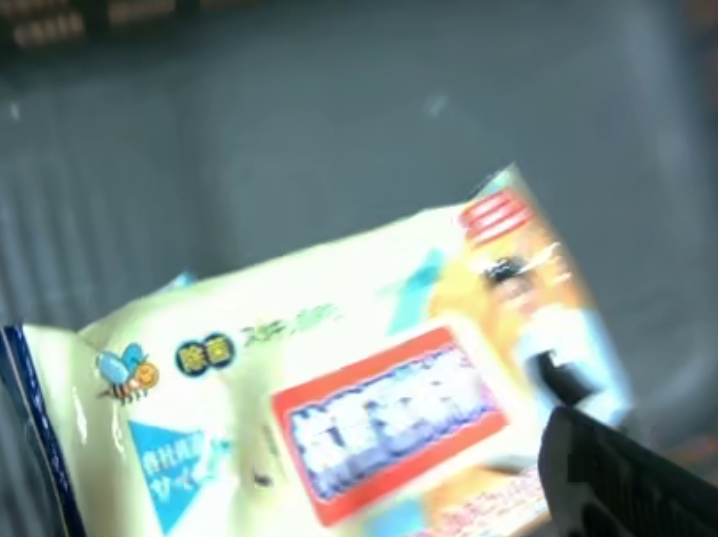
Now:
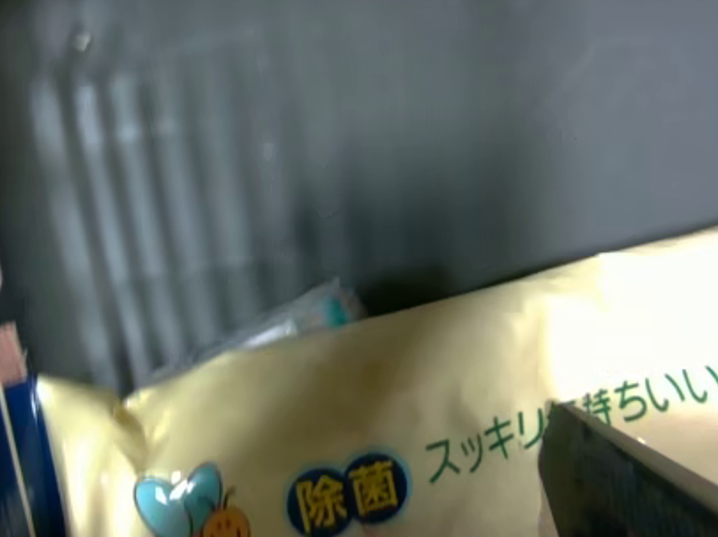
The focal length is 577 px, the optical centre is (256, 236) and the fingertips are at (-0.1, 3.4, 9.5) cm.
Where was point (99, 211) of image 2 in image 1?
out of view
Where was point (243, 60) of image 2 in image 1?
[51, 170]
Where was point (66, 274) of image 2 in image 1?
out of view
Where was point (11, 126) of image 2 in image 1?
out of view
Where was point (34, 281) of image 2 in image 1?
out of view
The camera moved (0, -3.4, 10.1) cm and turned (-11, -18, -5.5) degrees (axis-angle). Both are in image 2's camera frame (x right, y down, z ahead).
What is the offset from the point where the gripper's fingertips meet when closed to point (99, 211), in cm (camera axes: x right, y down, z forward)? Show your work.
Same point in image 1: out of view, so can't triangulate
Depth ≈ 15.9 cm
Right of the camera = (x - centre x) * depth / focal length = (99 - 256) * 15.9 / 577 = -4.3 cm
Down from the camera = (y - centre y) * depth / focal length = (211 - 236) * 15.9 / 577 = -0.7 cm
Offset = (right, down, depth) - fingertips = (-4.3, -0.7, 15.9) - (-0.1, 3.4, 9.5) = (-4.2, -4.1, 6.4) cm
Between the fingers? no
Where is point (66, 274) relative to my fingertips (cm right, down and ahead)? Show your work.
Same point in image 1: out of view, so can't triangulate
Depth ≈ 16.1 cm
Right of the camera = (x - centre x) * depth / focal length = (66 - 256) * 16.1 / 577 = -5.3 cm
Down from the camera = (y - centre y) * depth / focal length = (274 - 236) * 16.1 / 577 = 1.1 cm
Offset = (right, down, depth) - fingertips = (-5.3, 1.1, 16.1) - (-0.1, 3.4, 9.5) = (-5.2, -2.3, 6.6) cm
Between the fingers? no
